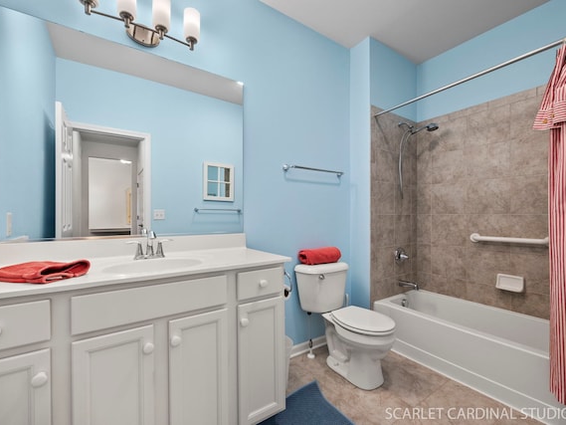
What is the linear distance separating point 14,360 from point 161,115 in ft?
4.00

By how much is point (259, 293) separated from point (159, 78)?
4.30 feet

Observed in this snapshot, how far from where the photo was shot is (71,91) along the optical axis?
1190mm

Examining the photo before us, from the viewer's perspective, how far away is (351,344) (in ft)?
5.28

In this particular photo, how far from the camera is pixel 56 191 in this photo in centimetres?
118

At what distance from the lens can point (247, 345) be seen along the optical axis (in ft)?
3.80

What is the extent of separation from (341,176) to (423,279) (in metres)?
1.34

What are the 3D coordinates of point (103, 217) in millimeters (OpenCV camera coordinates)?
(-943, 26, 1281)

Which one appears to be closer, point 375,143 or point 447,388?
point 447,388

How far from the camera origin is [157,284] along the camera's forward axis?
0.94 meters

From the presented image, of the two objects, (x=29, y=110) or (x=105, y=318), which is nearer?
(x=105, y=318)

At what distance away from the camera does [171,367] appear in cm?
96

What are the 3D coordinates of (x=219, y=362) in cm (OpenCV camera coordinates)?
(-28, 65, 108)

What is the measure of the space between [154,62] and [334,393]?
2.22 m

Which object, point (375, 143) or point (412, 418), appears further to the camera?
point (375, 143)

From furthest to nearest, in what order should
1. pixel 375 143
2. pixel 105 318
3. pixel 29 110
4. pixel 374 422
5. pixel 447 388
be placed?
pixel 375 143, pixel 447 388, pixel 374 422, pixel 29 110, pixel 105 318

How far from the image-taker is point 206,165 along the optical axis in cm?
154

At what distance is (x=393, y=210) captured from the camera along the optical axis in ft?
7.74

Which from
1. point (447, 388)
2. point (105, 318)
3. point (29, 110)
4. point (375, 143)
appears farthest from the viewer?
point (375, 143)

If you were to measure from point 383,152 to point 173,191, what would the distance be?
5.86ft

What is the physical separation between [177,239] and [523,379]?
2090 mm

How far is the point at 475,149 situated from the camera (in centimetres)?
224

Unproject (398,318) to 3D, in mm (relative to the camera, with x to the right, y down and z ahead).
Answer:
(910, 839, 2054)
